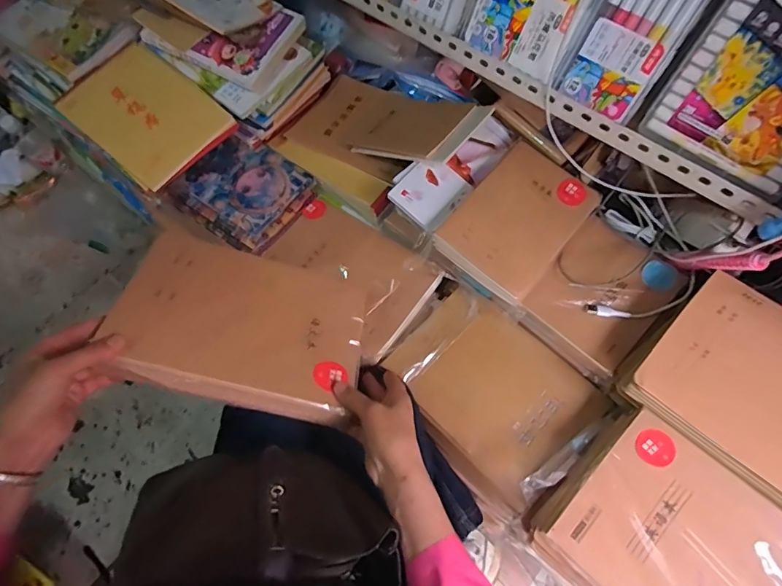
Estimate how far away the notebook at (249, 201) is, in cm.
76.6
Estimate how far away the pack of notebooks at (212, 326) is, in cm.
50.2
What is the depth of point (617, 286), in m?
0.600
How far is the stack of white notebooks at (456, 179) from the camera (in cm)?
67.9
